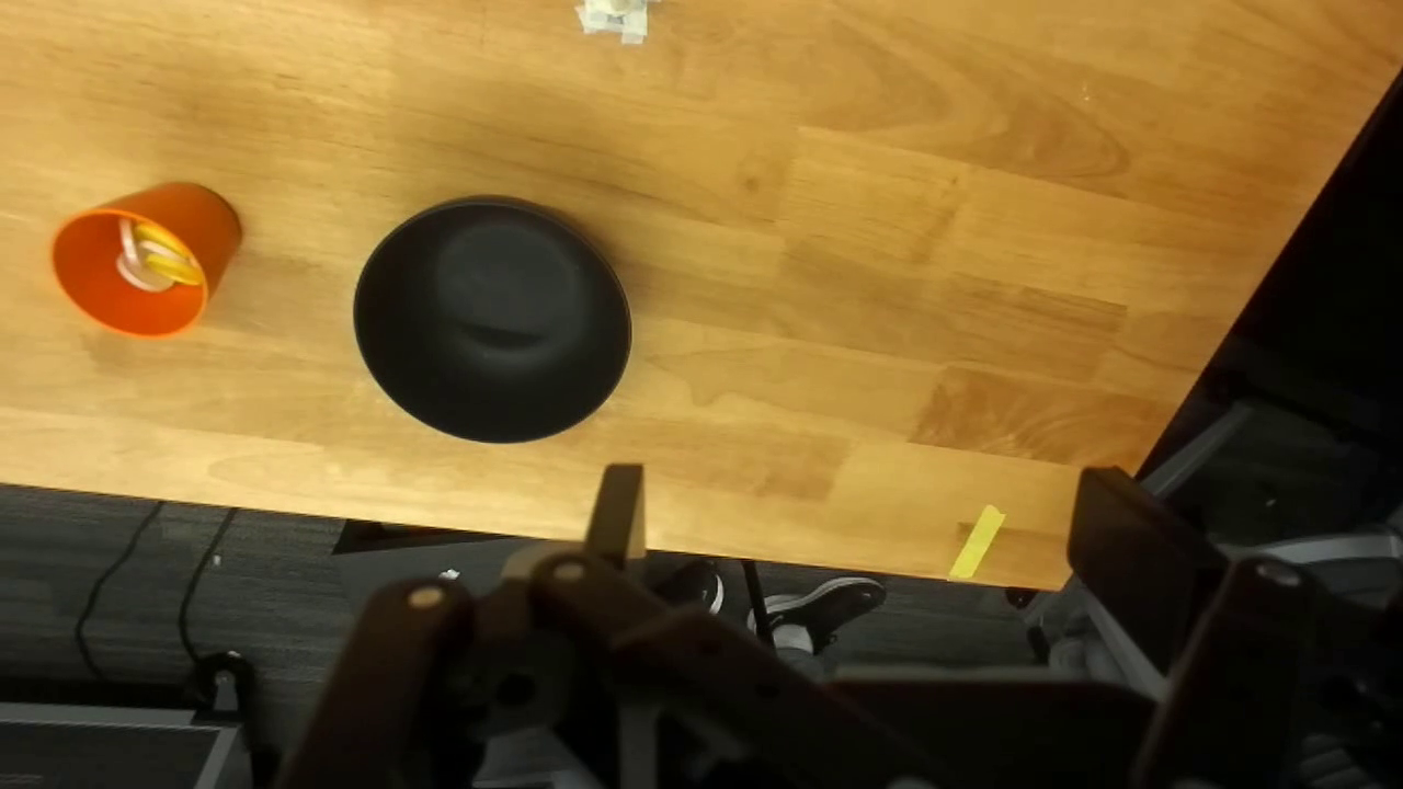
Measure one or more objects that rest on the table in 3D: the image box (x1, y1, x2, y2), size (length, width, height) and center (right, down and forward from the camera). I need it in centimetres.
orange cup: [52, 183, 242, 338], [8.2, 7.6, 7.7], [-32.5, -9.0, 48.6] cm
black bowl: [354, 197, 631, 443], [16.7, 15.3, 5.7], [-13.5, -5.2, 54.4] cm

